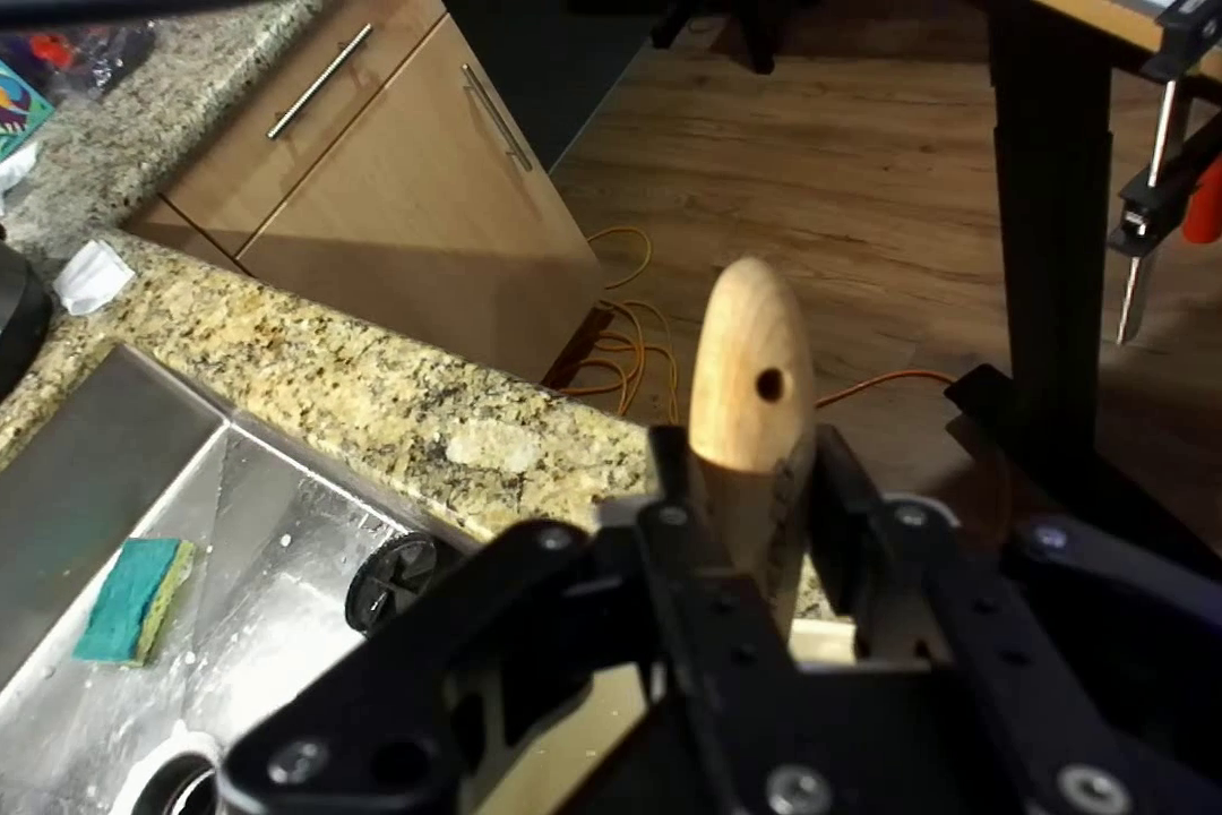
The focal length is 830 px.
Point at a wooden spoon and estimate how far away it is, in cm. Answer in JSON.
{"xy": [749, 352], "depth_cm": 14.9}
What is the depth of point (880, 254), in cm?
150.8
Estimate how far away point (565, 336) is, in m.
1.574
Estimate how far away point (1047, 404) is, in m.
0.987
